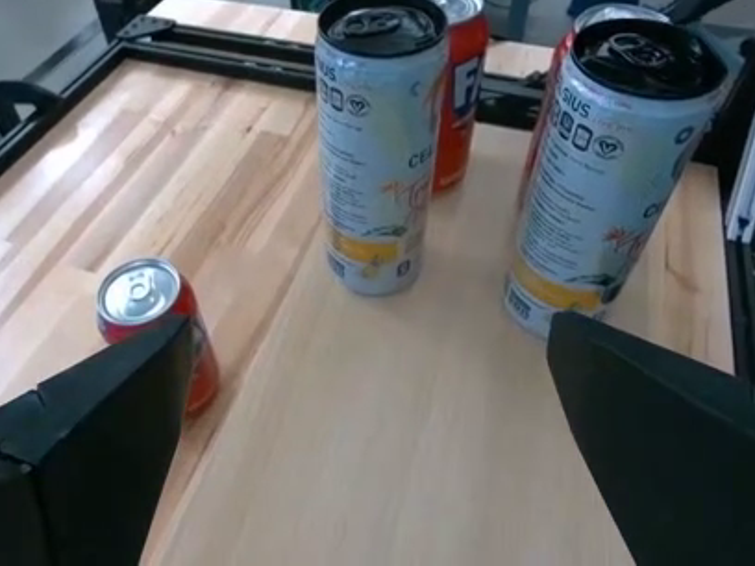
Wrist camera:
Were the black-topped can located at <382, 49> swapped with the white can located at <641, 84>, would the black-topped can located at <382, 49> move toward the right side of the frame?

yes

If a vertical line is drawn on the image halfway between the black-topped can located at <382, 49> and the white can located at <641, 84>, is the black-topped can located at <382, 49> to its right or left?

left

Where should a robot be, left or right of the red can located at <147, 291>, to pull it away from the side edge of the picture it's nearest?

right

